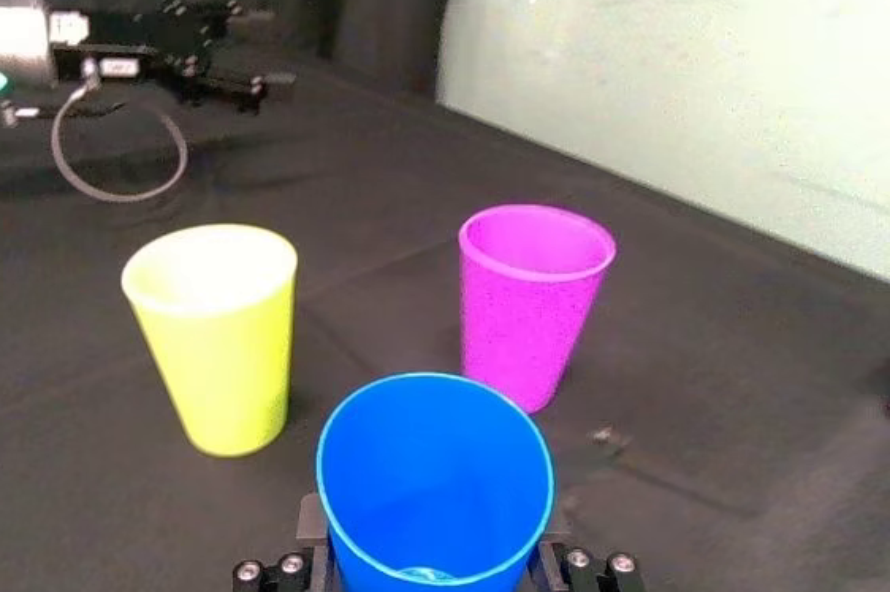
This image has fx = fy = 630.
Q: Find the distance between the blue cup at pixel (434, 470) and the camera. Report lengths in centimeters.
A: Roughly 19.2 centimeters from the viewpoint.
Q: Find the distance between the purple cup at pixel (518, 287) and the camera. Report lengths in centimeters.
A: Roughly 24.4 centimeters from the viewpoint.
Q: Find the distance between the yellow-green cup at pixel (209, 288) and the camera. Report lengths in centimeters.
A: Roughly 26.6 centimeters from the viewpoint.
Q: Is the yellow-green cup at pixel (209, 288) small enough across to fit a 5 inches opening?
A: yes
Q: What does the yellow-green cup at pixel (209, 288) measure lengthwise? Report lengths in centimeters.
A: That's around 9.7 centimeters.
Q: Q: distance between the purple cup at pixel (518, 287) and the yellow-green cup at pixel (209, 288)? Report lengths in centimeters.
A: 12.9 centimeters or so.
